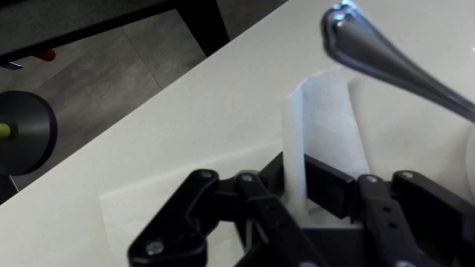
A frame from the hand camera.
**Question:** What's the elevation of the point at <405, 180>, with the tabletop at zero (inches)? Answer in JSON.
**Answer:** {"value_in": 2.2}

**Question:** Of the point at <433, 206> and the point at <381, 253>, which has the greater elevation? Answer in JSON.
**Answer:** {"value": "point at <381, 253>"}

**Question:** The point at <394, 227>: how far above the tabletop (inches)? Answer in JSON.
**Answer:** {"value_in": 3.6}

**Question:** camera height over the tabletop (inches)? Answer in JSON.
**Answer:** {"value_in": 7.2}

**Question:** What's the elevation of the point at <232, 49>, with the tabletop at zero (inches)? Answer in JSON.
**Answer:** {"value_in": 0.0}

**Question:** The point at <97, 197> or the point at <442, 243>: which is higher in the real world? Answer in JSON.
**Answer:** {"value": "point at <442, 243>"}

